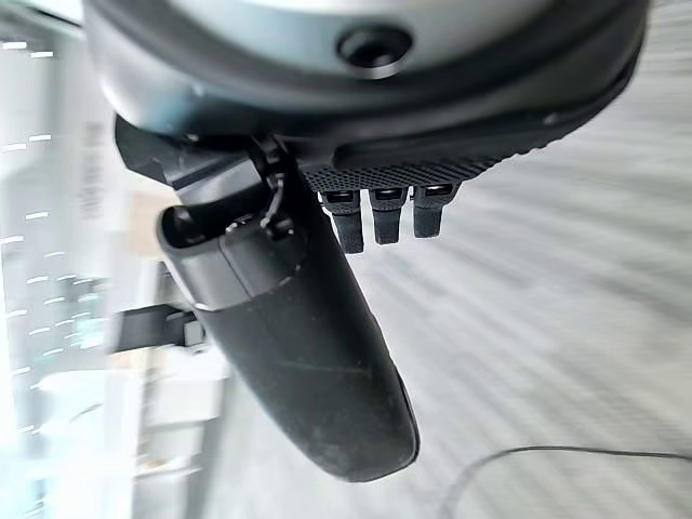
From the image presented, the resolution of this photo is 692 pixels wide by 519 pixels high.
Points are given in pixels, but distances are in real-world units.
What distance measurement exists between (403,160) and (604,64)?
4.1cm

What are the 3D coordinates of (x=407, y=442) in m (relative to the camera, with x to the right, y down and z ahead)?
(0.019, 0.053, 0.100)

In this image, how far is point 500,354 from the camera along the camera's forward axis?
30.11 inches

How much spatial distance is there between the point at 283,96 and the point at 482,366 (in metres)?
0.854

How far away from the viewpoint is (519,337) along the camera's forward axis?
73.4 centimetres

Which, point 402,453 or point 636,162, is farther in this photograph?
point 636,162

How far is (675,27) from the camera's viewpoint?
565mm

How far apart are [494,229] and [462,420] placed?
0.485 metres

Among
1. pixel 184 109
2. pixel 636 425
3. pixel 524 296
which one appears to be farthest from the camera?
pixel 524 296

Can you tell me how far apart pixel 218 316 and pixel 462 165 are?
68mm

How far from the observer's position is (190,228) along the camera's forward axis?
6.7 centimetres

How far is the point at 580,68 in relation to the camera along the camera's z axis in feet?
0.201

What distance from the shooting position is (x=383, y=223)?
0.173 metres

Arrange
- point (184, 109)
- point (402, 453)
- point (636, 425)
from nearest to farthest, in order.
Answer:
point (184, 109) < point (402, 453) < point (636, 425)

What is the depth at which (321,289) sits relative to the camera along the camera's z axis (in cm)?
7.1

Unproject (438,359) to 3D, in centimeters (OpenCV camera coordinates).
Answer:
(25.8, 24.6, 90.1)

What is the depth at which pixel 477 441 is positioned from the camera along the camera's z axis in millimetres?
772

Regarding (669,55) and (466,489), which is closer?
(669,55)

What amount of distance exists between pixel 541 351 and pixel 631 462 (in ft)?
0.731

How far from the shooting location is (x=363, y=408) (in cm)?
8.9

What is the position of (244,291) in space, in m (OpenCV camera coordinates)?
(-0.021, 0.004, 0.067)

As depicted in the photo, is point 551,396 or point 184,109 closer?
point 184,109
